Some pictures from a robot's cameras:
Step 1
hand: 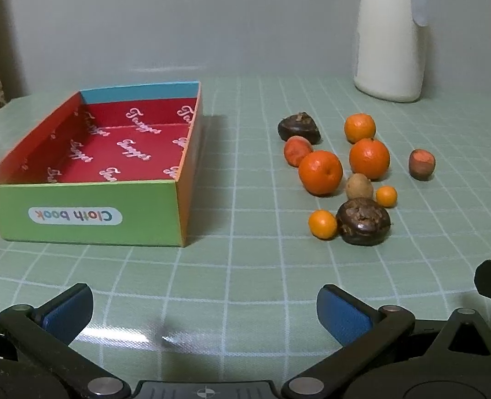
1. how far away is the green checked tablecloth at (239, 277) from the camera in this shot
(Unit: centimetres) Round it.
around 22 centimeters
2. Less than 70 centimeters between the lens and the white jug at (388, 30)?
yes
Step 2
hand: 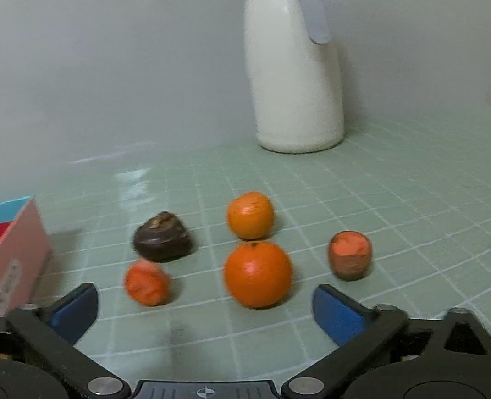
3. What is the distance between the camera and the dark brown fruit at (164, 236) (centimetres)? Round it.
around 25 centimeters
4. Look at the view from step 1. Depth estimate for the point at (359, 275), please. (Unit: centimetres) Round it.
around 22 centimeters
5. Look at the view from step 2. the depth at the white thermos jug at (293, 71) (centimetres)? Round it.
around 39 centimeters
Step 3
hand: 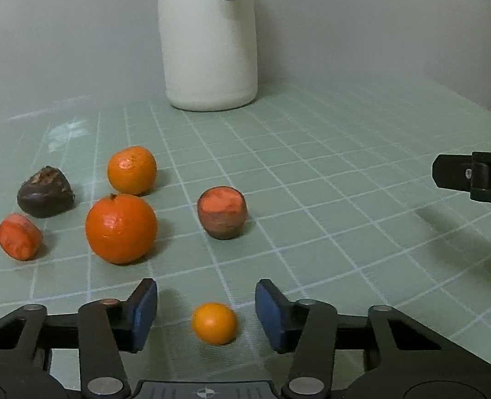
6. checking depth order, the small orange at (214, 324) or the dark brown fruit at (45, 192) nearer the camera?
the small orange
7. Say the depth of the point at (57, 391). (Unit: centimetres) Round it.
around 5 centimeters
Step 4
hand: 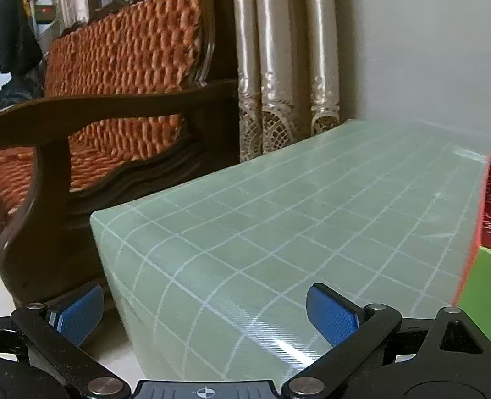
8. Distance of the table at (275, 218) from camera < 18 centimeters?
no
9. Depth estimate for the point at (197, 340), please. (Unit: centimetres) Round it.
around 21 centimeters
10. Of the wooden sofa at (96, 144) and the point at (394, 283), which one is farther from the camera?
the wooden sofa at (96, 144)
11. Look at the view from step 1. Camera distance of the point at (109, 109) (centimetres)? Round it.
around 41 centimeters
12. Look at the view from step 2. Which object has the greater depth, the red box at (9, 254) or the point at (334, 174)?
the point at (334, 174)
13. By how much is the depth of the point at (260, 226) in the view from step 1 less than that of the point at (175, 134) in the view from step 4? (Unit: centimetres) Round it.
52 centimeters
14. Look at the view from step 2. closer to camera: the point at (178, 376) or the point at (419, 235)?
the point at (178, 376)
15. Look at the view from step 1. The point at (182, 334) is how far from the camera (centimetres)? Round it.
around 18 centimeters
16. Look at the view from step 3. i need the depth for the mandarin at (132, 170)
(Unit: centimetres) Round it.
around 24 centimeters
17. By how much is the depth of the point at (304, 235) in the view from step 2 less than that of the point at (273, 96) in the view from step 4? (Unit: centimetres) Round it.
37 centimeters
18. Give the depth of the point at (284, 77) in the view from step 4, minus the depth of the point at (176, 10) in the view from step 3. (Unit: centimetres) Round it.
28 centimeters
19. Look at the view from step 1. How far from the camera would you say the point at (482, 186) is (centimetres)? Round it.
around 32 centimeters
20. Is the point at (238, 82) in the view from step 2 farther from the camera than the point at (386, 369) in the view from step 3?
yes
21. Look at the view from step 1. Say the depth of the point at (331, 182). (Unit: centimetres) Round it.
around 29 centimeters
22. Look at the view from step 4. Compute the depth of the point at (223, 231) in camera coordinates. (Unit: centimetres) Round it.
around 28 centimeters
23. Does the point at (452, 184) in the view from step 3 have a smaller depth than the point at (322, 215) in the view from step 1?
yes
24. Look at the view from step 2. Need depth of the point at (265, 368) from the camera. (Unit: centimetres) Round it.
around 16 centimeters
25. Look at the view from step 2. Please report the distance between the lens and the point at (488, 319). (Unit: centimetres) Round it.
around 16 centimeters
